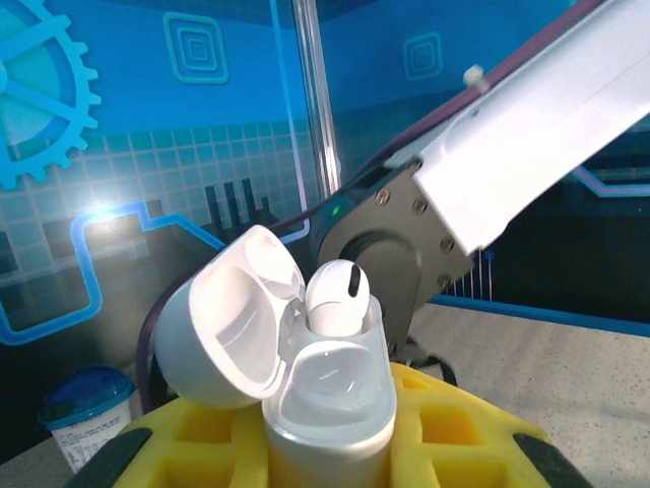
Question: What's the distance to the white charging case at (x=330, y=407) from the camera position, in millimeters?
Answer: approx. 61mm

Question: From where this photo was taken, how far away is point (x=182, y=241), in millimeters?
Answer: approx. 700mm

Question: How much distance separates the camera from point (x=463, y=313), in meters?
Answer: approx. 0.738m

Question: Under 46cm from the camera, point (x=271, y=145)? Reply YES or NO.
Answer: NO

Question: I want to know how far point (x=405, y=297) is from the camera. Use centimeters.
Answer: approx. 16.9cm

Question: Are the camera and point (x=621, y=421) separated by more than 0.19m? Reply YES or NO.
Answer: YES

